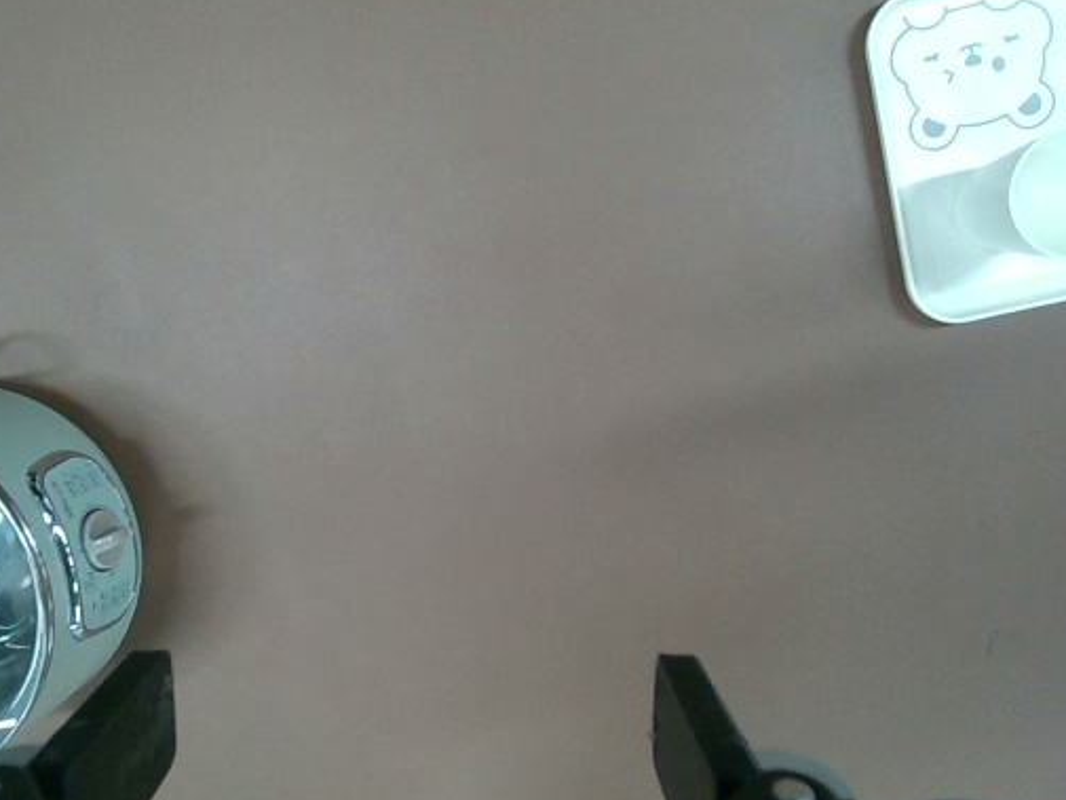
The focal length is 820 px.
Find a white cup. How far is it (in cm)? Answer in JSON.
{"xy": [1056, 199], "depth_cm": 46.8}
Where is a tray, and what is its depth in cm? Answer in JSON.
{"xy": [986, 62], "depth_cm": 53.7}
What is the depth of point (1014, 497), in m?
0.569
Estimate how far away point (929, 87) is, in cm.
54.1
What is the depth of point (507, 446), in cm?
59.4
